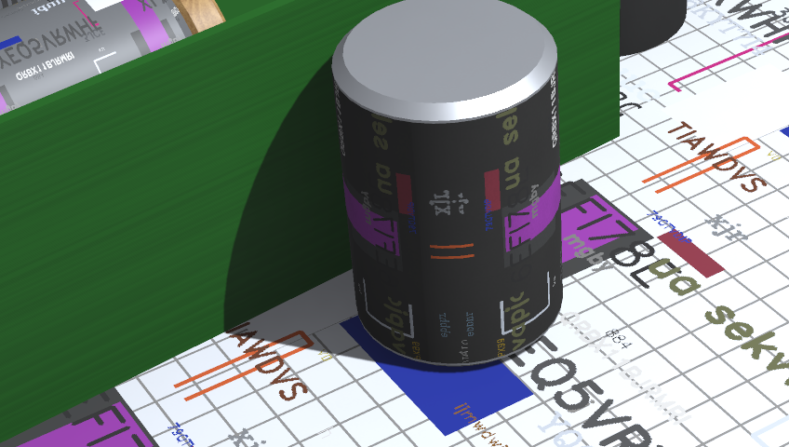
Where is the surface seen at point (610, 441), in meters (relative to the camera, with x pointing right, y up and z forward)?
(0.071, -0.072, 0.652)

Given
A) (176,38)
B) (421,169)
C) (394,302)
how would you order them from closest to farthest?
(421,169)
(394,302)
(176,38)

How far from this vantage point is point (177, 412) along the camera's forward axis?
67.8 cm

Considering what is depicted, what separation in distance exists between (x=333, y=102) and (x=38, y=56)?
0.371 feet

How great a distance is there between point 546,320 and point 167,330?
0.435ft

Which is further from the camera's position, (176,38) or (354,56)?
(176,38)

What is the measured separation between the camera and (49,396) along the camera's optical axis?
0.675 meters

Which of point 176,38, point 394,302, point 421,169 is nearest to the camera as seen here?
point 421,169

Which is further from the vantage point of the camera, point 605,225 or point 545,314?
point 605,225

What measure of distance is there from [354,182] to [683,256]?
14.0cm

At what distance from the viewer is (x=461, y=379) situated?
2.236 feet

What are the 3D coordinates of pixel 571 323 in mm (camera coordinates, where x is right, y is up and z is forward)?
(63, -35, 701)

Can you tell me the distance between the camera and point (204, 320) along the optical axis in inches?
27.63

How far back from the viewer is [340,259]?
728 millimetres

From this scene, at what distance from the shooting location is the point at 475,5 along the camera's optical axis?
666mm

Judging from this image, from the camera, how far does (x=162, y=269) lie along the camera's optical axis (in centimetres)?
67.8

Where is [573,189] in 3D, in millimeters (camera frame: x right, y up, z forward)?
(69, 13, 764)

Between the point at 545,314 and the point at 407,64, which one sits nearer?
the point at 407,64

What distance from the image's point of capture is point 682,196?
29.74 inches

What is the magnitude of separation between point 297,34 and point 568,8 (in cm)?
12.3

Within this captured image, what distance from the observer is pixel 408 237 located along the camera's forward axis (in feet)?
2.137

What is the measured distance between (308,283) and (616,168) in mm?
135

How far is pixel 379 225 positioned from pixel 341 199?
2.36 inches
